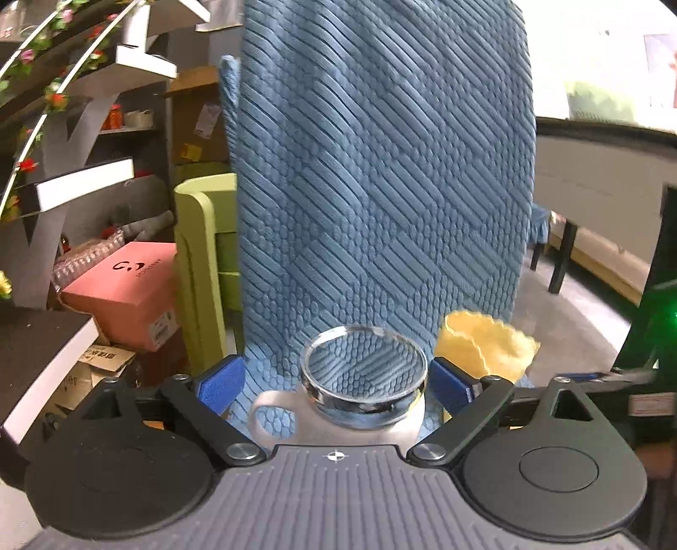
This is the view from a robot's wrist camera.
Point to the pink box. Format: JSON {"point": [127, 292]}
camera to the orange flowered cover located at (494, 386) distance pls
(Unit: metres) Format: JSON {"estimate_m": null}
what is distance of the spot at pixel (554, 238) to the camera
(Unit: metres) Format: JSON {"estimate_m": 1.57}
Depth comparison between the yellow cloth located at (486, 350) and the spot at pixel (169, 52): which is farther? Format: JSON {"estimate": "spot at pixel (169, 52)"}
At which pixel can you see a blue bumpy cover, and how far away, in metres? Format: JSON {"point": [381, 190], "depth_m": 0.31}
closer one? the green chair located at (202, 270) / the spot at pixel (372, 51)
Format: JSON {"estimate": "spot at pixel (372, 51)"}
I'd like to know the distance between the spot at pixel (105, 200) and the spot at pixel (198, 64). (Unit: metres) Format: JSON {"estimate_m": 0.85}
